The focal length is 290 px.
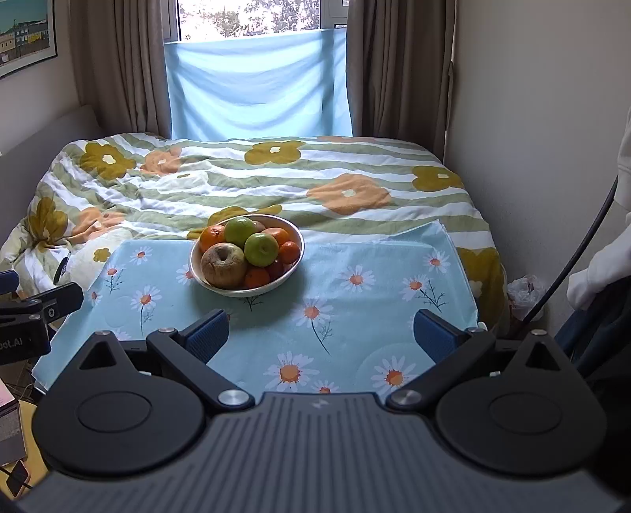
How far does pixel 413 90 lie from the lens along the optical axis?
4.483 feet

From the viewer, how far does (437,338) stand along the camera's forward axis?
0.11 metres

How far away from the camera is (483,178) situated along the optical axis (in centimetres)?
111.4

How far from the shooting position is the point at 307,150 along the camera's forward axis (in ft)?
4.17

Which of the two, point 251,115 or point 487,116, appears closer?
point 487,116

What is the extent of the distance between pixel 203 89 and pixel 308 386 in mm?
1751

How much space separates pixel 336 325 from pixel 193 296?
0.23m

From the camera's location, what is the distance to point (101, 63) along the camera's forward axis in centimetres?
112.5

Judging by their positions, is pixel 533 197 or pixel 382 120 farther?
pixel 382 120

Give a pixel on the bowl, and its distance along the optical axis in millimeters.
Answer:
[221,285], 420 millimeters

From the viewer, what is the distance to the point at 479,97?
3.408 feet

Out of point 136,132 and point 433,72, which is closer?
point 433,72

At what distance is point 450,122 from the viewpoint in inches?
53.67

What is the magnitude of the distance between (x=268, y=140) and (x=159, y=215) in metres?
0.69

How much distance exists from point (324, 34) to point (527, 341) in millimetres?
1730

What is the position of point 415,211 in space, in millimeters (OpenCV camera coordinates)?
(311, -105, 914)

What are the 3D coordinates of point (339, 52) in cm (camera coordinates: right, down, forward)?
(11.7, -106.9, 139.6)

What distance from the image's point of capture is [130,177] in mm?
1154
